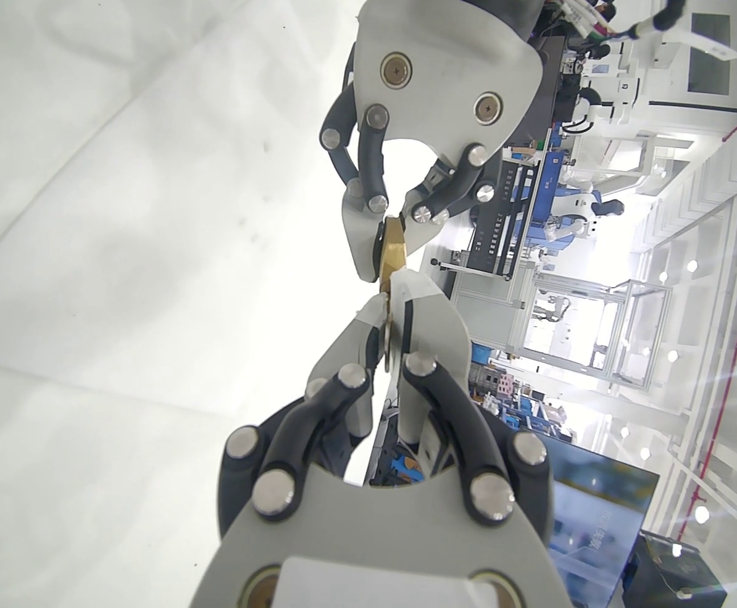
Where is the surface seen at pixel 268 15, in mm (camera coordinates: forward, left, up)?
(203, 75, 217)

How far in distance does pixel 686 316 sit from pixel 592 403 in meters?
2.276

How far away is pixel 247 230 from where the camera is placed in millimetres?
241

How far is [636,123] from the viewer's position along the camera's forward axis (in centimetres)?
501.1

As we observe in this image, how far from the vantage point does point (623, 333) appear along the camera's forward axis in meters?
2.753

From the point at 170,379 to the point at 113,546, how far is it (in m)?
0.138

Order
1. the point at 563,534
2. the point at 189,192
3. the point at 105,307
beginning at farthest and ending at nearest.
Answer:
1. the point at 563,534
2. the point at 189,192
3. the point at 105,307

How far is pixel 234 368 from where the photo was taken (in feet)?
0.877

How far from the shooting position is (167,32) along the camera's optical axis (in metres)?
0.157

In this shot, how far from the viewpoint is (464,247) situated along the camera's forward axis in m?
3.691

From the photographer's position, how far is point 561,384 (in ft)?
18.990

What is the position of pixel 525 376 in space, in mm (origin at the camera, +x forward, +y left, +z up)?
(5955, -3225, -1474)

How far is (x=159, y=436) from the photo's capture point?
0.729ft

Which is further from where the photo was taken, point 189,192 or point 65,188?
point 189,192

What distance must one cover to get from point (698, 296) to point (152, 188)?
7.453 m

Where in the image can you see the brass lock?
(394, 254)

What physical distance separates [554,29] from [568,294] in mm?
3243

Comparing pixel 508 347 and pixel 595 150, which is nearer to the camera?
pixel 508 347
